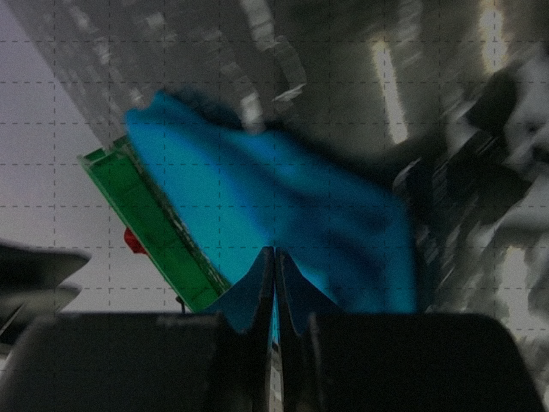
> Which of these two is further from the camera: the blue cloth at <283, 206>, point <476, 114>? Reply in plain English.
The blue cloth at <283, 206> is further away.
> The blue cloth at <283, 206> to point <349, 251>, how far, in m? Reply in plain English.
About 0.037 metres.
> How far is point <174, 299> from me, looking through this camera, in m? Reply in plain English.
It's roughly 1.001 metres from the lens.
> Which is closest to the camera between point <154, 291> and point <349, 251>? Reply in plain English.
Closer: point <349, 251>
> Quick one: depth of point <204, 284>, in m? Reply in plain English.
0.675 metres.
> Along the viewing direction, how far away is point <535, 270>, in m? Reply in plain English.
0.092 metres, roughly.
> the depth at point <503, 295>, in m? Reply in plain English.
Point <503, 295> sits about 0.107 metres away.
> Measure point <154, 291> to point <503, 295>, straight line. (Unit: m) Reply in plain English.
Close to 0.976 metres.
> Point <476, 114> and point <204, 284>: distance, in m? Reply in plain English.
They're about 0.650 metres apart.
